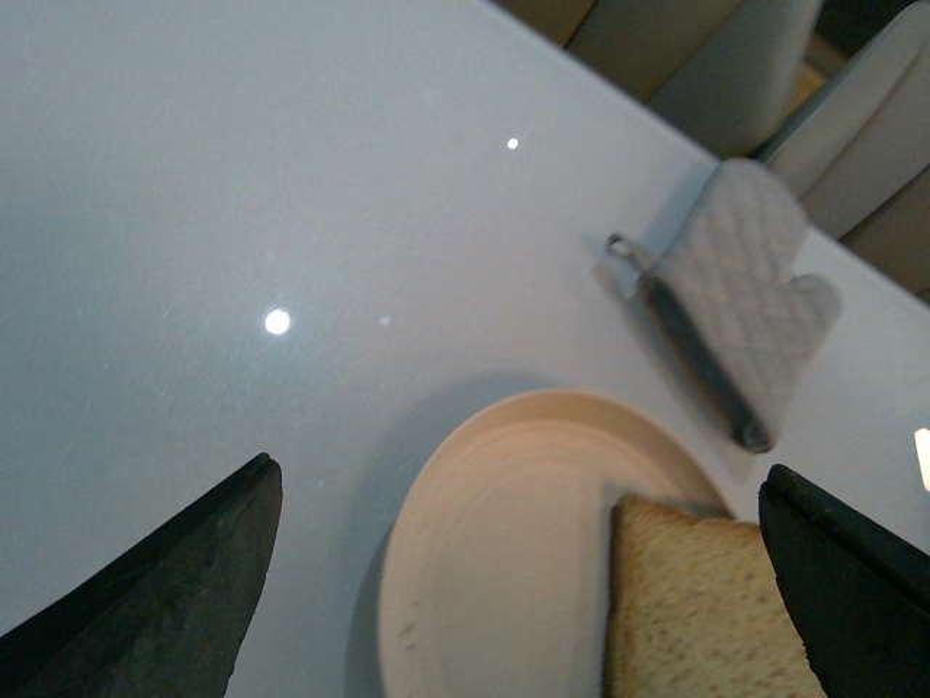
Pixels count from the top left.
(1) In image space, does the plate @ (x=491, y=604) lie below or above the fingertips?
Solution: Below
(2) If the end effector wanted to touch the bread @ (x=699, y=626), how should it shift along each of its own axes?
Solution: Right 4.1 inches, down 7.2 inches and forward 3.9 inches
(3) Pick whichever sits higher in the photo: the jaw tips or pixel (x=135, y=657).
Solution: The jaw tips
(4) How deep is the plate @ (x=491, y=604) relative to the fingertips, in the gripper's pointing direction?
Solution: 3.9 inches
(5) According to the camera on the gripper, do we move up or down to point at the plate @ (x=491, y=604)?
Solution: Down
